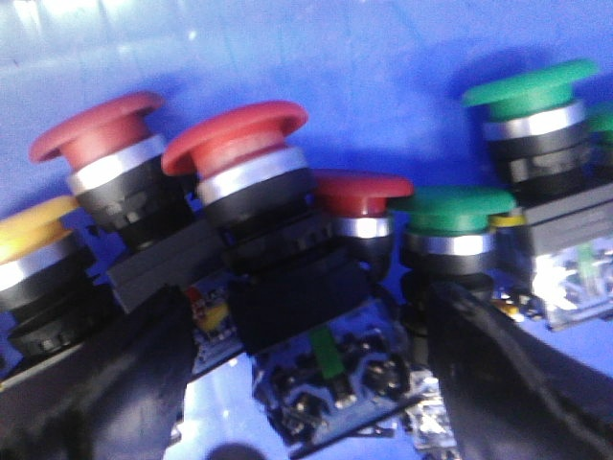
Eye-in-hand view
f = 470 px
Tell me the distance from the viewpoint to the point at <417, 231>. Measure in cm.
14.3 centimetres.
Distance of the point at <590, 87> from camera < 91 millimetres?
Nope.
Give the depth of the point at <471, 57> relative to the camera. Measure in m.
0.164 metres.
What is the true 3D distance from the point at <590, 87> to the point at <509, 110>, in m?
0.051 metres.
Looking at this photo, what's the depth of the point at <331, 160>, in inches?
6.3 inches.
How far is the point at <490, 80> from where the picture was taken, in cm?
16.6 centimetres.
